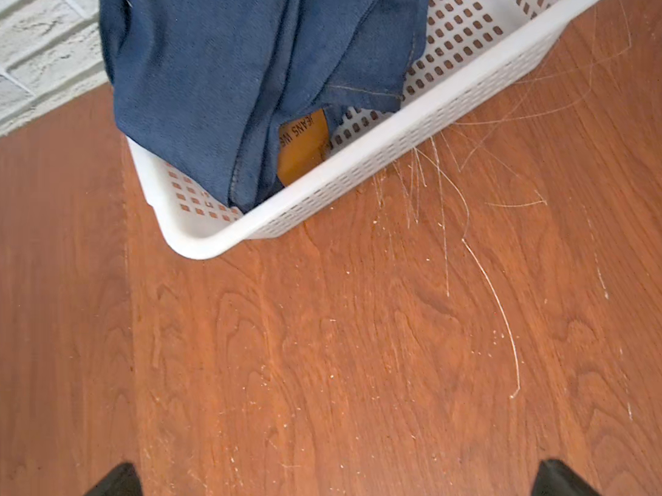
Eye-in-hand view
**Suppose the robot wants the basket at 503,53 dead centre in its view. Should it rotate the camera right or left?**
right

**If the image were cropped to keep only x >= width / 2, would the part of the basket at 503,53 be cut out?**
no

